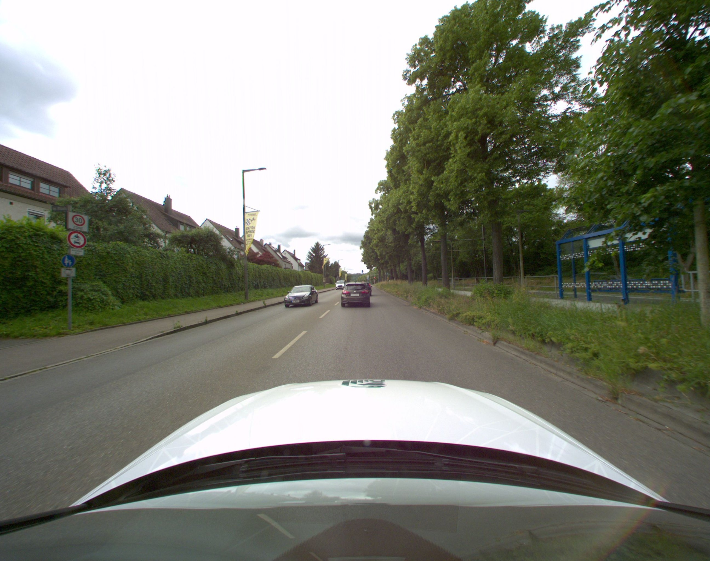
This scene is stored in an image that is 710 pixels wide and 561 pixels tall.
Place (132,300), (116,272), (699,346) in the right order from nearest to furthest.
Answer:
1. (699,346)
2. (116,272)
3. (132,300)

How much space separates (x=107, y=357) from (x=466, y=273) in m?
57.3

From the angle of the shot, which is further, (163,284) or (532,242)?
(532,242)

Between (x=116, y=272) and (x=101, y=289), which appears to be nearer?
(x=101, y=289)

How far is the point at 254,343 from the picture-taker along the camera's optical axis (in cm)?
714

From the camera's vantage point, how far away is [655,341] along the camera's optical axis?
11.0 feet

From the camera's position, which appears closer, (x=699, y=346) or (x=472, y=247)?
(x=699, y=346)

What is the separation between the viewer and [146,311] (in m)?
12.2

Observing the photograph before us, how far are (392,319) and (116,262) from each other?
13105 millimetres

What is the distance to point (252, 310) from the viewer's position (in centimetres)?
1642

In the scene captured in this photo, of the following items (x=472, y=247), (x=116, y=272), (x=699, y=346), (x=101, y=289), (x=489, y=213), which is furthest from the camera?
(x=472, y=247)

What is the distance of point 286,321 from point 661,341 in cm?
1043

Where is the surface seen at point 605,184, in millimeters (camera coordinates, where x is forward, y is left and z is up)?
(4443, -4105, 1558)

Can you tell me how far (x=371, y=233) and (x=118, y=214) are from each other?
2401 centimetres

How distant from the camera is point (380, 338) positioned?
23.0ft

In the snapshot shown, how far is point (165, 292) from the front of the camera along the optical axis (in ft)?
50.7

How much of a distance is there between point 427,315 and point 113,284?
1442 cm

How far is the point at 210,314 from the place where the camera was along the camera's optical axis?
45.4 ft

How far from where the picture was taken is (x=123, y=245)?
43.0ft

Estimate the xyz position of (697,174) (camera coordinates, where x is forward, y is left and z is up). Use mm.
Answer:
(3863, -4905, 1504)

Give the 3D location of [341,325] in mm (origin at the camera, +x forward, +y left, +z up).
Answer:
(9493, 644, -1620)

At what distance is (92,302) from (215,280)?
32.0ft

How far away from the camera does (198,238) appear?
775 inches
